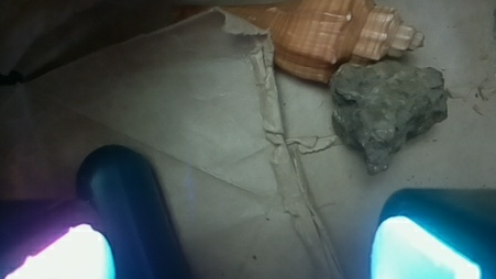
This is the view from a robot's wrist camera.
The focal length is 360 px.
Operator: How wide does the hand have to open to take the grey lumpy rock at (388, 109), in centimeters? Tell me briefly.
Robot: The grey lumpy rock at (388, 109) has a width of 3.4 cm.
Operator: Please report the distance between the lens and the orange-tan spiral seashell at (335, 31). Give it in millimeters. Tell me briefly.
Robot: The distance between the lens and the orange-tan spiral seashell at (335, 31) is 110 mm.
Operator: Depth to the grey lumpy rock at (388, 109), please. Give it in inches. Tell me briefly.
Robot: The grey lumpy rock at (388, 109) sits 4.1 in from the camera.
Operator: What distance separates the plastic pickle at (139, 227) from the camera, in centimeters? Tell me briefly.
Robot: The distance from the camera to the plastic pickle at (139, 227) is 11.7 cm.
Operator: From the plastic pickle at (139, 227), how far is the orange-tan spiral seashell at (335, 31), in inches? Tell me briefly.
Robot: The plastic pickle at (139, 227) and the orange-tan spiral seashell at (335, 31) are 3.5 in apart.
